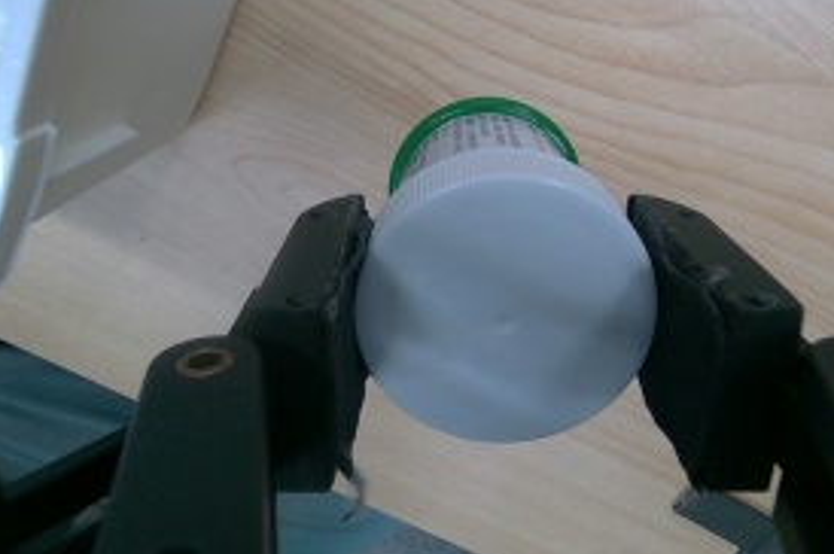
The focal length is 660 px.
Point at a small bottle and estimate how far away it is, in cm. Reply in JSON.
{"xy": [503, 296], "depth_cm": 8.5}
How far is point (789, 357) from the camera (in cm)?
7.2
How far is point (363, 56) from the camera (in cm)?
23.8
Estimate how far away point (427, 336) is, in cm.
8.7
